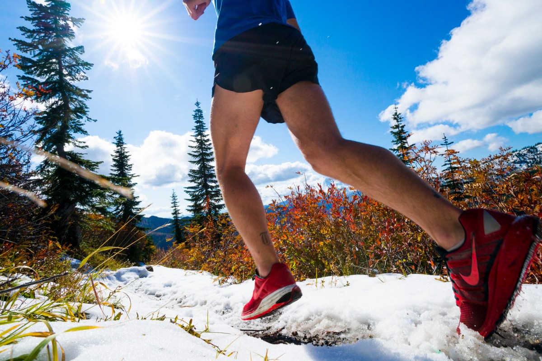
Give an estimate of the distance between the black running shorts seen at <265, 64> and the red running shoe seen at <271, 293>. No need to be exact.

The straight-line distance between the black running shorts seen at <265, 64> and the red running shoe seen at <271, 293> is 82 centimeters.

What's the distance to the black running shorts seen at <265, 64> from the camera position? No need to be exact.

The distance from the camera to the black running shorts seen at <265, 64> is 112 centimeters.

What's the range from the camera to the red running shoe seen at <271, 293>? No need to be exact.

The red running shoe seen at <271, 293> is at a depth of 108 centimeters.

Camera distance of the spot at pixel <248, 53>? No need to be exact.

From the viewpoint of this photo, the spot at pixel <248, 53> is 113 centimeters away.

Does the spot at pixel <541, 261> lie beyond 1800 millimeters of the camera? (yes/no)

no

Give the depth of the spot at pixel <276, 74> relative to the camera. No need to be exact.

The estimated depth of the spot at pixel <276, 74> from the camera is 113 centimeters.

